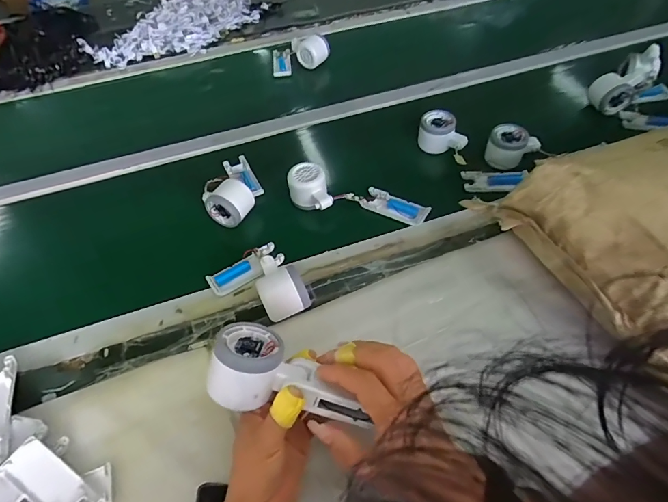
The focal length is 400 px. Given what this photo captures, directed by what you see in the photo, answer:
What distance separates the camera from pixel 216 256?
2.707ft

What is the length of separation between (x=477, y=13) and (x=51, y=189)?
121.1cm

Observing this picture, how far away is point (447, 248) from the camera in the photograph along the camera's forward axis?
1.849 ft

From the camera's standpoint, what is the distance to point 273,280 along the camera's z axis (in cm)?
48.5

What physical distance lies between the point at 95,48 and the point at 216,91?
32.9 centimetres

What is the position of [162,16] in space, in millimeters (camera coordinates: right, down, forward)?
(-404, -554, 937)

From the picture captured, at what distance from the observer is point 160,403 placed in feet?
1.443

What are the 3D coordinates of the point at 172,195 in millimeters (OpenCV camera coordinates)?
(-324, -110, 796)

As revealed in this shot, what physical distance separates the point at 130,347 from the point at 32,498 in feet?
0.550

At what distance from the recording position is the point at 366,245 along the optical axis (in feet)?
1.871

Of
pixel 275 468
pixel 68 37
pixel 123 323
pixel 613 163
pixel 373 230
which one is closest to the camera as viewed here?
pixel 275 468

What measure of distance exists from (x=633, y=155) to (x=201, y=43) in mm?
905

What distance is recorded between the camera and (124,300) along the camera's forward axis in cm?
77.7

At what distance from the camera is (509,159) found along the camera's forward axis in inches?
24.78

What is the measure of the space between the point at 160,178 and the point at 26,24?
24.78 inches

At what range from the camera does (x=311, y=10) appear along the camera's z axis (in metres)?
1.023

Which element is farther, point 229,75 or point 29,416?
point 229,75

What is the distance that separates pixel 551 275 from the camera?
1.601 ft

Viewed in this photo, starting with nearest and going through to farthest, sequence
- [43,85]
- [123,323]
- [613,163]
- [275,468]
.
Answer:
[275,468] < [613,163] < [123,323] < [43,85]

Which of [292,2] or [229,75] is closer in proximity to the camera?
[229,75]

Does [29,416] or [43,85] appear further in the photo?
[43,85]

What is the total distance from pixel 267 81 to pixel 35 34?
598 mm

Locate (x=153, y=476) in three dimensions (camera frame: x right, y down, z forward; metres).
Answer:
(-0.184, 0.230, 0.405)
